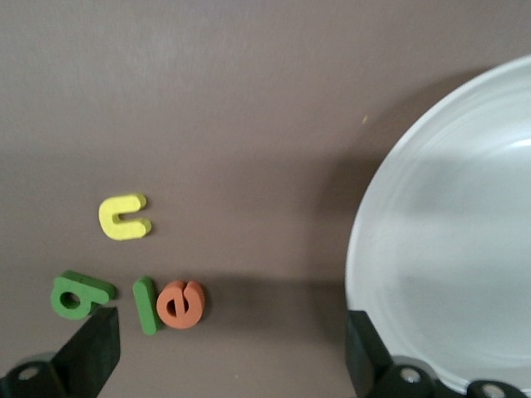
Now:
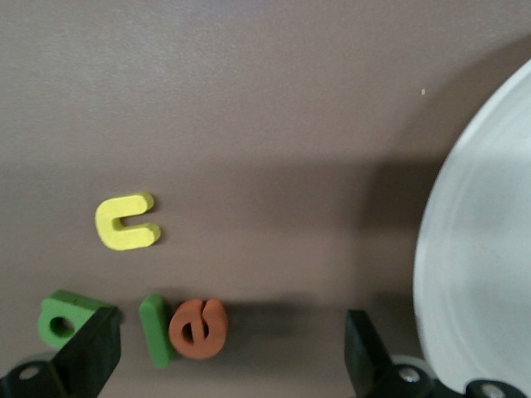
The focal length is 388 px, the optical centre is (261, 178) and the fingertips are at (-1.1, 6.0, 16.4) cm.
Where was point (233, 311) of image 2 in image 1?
[209, 290]
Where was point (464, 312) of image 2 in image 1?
[393, 292]
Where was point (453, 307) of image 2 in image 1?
[382, 286]
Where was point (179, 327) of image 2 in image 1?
[165, 303]
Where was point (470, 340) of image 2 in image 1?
[398, 318]
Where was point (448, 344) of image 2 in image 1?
[378, 319]
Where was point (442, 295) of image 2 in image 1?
[372, 274]
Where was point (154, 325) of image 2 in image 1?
[145, 300]
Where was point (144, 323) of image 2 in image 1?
[137, 299]
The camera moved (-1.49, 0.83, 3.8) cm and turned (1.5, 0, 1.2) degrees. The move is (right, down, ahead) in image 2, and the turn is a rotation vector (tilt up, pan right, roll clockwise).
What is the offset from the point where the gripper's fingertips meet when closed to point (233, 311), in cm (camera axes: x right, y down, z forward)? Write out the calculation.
Match in image 1: (209, 290)
Lens distortion: small
With the camera's turn undone = (209, 290) rotated by (-1.5, 0, -1.2) degrees = (211, 302)
Parallax in x = 211 − 233 = -22 px
Pixels from centre = 211 − 261 = -50 px
Depth = (focal length × move right − pixels from centre × move ahead) ÷ parallax = (388 × (-1.49) − (-50) × 3.8) ÷ (-22) = (-578.12 − (-190)) ÷ (-22) = -388.12 ÷ (-22) = 17.6 cm
Right of the camera = (x − centre x) × depth ÷ focal length = (233 − 261) × 17.6 ÷ 388 = -1.3 cm
Down from the camera = (y − centre y) × depth ÷ focal length = (311 − 178) × 17.6 ÷ 388 = 6.0 cm
Offset = (right, down, depth) − fingertips = (-1.3, 6.0, 17.6) − (-1.1, 6.0, 16.4) = (-0.2, 0.0, 1.2) cm
Between the fingers? maybe
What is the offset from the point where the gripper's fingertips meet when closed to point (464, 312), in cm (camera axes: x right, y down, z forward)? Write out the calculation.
Match in image 1: (393, 292)
Lens distortion: small
With the camera's turn undone = (393, 292) rotated by (-1.5, 0, -1.2) degrees = (397, 300)
Parallax in x = 397 − 464 = -67 px
Pixels from centre = 397 − 261 = 136 px
Depth = (focal length × move right − pixels from centre × move ahead) ÷ parallax = (388 × (-1.49) − 136 × 3.8) ÷ (-67) = (-578.12 − 516.8) ÷ (-67) = -1094.92 ÷ (-67) = 16.3 cm
Right of the camera = (x − centre x) × depth ÷ focal length = (464 − 261) × 16.3 ÷ 388 = 8.5 cm
Down from the camera = (y − centre y) × depth ÷ focal length = (312 − 178) × 16.3 ÷ 388 = 5.6 cm
Offset = (right, down, depth) − fingertips = (8.5, 5.6, 16.3) − (-1.1, 6.0, 16.4) = (9.6, -0.4, -0.1) cm
Between the fingers? no
